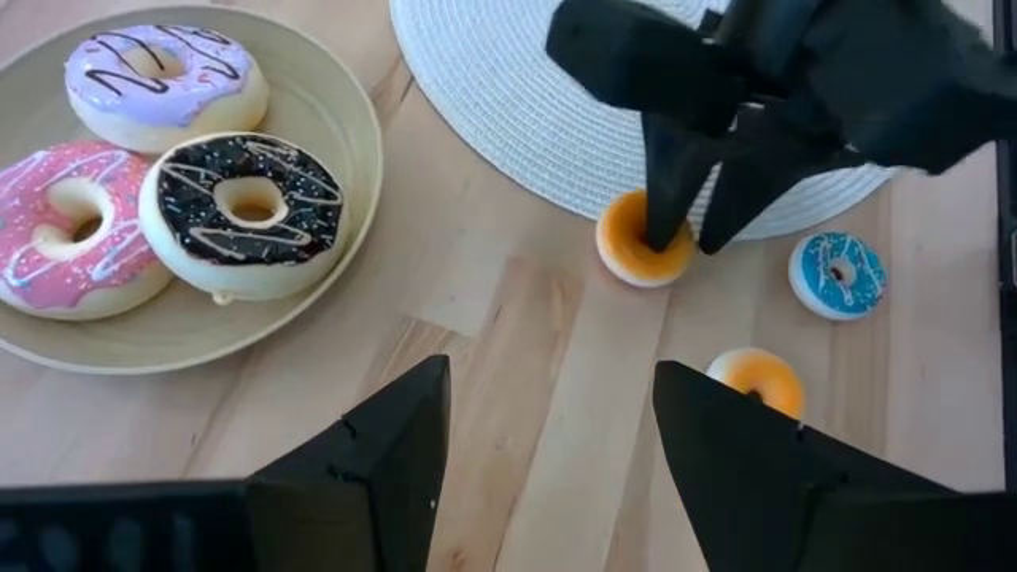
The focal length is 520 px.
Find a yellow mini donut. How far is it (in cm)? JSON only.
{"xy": [647, 269], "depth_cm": 25.6}
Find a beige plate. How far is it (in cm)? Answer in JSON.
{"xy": [178, 332], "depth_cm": 22.9}
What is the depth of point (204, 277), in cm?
20.1
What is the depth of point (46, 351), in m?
0.21
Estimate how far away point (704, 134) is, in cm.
19.8
